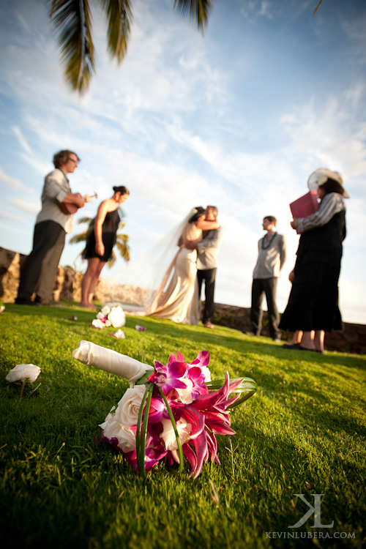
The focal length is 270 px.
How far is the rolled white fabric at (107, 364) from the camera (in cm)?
98.7
